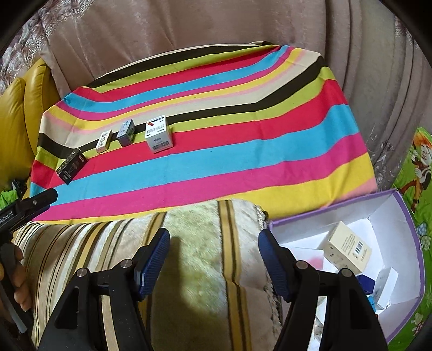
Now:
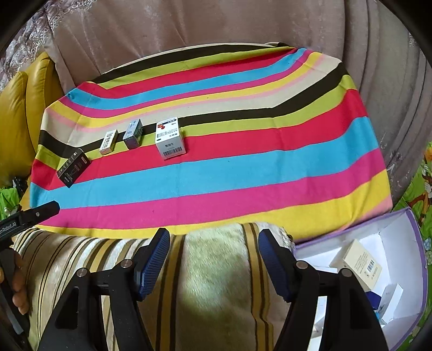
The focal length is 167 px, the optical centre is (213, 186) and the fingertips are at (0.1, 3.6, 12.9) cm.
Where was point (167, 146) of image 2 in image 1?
[155, 140]
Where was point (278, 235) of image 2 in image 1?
[253, 210]
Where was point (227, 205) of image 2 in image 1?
[208, 188]
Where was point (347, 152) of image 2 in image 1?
[325, 138]
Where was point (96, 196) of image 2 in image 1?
[92, 189]
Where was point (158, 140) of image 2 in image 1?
[147, 135]
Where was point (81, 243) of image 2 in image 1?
[76, 231]
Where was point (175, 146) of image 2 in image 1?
[163, 140]
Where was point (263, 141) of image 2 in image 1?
[244, 133]
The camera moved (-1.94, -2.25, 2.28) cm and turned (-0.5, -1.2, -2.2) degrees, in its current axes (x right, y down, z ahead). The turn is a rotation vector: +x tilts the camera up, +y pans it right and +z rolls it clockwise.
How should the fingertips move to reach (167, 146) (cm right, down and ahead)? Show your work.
Same point in image 1: (155, 140)
Lens distortion: small
Corrected for the turn = (155, 140) rotated by (0.5, 1.2, 2.2) degrees = (161, 137)
Parallax in y = 137 − 146 = -9 px, too small to triangulate
Depth by eye ≈ 24.9 cm
Right of the camera ≈ -7.2 cm
Down from the camera ≈ -6.3 cm
Offset = (right, down, depth) − fingertips = (-7.2, -6.3, 24.9) − (0.1, 3.6, 12.9) = (-7.3, -9.9, 12.0) cm
Between the fingers? no
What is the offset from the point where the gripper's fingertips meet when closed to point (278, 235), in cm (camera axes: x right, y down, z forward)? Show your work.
Same point in image 1: (253, 210)
Lens distortion: too large to triangulate
Depth by eye ≈ 14.6 cm
Right of the camera ≈ 6.3 cm
Down from the camera ≈ 4.7 cm
Offset = (right, down, depth) − fingertips = (6.3, 4.7, 14.6) − (0.1, 3.6, 12.9) = (6.2, 1.1, 1.7) cm
Between the fingers? no
